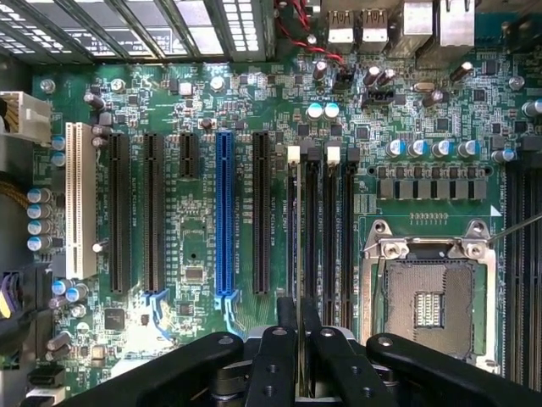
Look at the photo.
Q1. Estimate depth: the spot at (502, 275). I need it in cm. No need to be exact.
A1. 19 cm

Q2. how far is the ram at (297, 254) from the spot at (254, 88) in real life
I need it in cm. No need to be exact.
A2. 10 cm

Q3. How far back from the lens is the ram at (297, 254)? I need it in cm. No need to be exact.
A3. 17 cm

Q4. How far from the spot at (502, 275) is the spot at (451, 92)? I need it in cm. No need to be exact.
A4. 11 cm

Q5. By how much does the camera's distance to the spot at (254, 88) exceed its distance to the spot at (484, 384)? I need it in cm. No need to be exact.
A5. 11 cm

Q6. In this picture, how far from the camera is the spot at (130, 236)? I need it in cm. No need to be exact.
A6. 19 cm

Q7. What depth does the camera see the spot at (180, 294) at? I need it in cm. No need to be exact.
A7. 19 cm

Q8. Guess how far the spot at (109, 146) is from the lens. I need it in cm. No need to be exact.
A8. 18 cm

